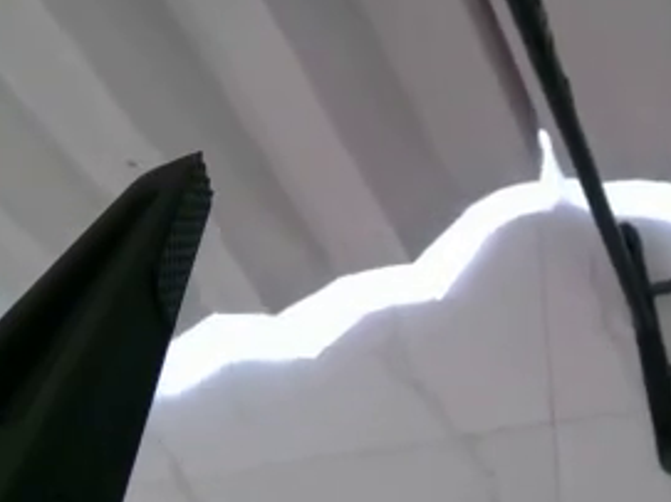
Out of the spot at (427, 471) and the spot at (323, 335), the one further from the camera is the spot at (323, 335).
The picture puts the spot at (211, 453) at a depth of 1.26 meters.
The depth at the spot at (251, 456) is 1.24 meters.
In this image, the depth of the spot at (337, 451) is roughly 1.18 meters.
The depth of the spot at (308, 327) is 1.32 meters.
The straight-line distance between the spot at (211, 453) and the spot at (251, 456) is 0.07 meters.
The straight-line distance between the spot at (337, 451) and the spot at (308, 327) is 0.22 meters.
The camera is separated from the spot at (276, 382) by 1.29 meters.
